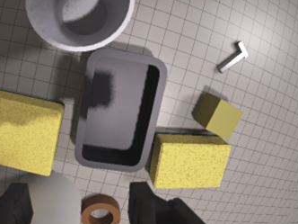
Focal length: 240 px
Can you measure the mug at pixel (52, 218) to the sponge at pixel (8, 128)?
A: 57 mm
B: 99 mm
B: 99 mm
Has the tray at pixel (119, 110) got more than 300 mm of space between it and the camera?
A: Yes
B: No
B: No
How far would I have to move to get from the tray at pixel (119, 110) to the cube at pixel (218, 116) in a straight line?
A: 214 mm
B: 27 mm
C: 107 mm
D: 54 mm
C: 107 mm
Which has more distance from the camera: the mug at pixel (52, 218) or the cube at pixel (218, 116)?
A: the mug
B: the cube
B: the cube
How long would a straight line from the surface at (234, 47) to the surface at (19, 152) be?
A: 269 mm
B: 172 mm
A: 269 mm
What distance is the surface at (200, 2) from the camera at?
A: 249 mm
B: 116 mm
A: 249 mm
